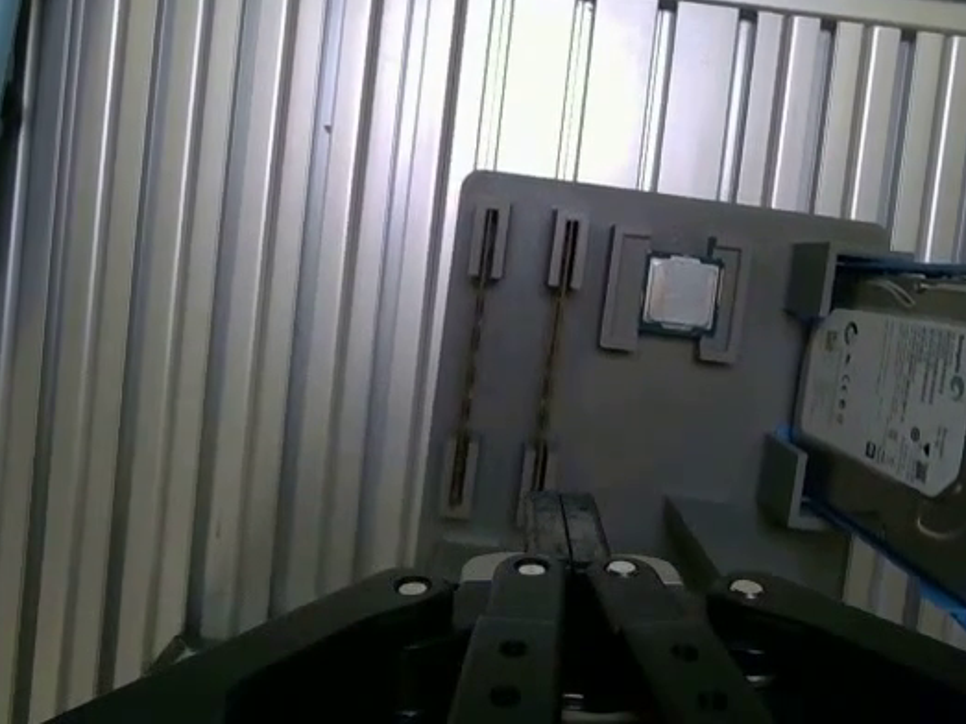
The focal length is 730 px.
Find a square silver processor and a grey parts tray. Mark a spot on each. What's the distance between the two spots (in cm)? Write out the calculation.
Square silver processor: pixel (680, 281), depth ≈ 33.4 cm
Grey parts tray: pixel (651, 401), depth ≈ 34.8 cm
Offset across the image ≈ 5.8 cm
Depth offset = 34.8 − 33.4 = 1.4 cm
Straight-line distance = √(offset across the image² + depth offset²) = √(5.8² + 1.4²) = 6.0 cm
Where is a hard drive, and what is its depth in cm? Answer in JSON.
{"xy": [952, 457], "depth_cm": 23.5}
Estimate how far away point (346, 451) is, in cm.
35.3
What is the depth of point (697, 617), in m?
0.10
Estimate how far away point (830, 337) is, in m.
0.32
